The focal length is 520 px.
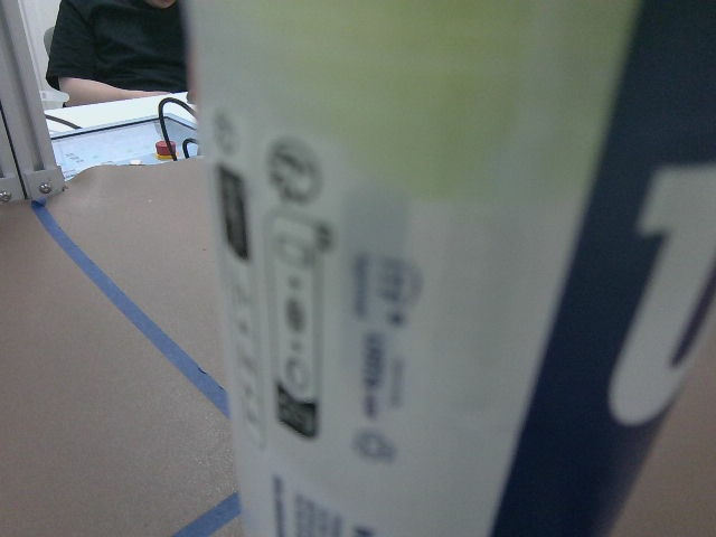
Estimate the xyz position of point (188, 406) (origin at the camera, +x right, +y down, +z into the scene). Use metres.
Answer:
(-0.089, 0.071, 0.272)

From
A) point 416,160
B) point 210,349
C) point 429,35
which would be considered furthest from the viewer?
point 210,349

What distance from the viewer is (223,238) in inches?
3.55

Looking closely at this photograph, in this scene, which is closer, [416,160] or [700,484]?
[416,160]

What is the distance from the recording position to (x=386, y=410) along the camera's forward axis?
0.08m

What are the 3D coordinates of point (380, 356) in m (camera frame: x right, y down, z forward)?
(0.003, 0.013, 0.077)

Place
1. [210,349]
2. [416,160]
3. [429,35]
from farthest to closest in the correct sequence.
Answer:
1. [210,349]
2. [429,35]
3. [416,160]

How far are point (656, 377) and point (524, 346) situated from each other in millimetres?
37

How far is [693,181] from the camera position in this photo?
72 mm

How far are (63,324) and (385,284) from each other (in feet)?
1.03

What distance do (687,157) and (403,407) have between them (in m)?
0.05

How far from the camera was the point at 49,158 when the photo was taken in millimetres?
457

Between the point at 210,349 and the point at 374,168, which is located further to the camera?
the point at 210,349

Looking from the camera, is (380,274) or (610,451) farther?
(610,451)

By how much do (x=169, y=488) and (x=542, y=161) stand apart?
225mm

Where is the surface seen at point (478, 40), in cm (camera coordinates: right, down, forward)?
(2.0, -3.8, 8.6)

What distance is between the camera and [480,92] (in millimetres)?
88

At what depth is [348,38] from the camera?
85 millimetres

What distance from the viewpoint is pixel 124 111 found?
1.06 metres

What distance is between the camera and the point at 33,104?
0.43m

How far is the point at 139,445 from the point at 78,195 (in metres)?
0.32

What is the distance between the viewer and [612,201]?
0.232 feet

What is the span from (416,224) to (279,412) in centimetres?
4.5
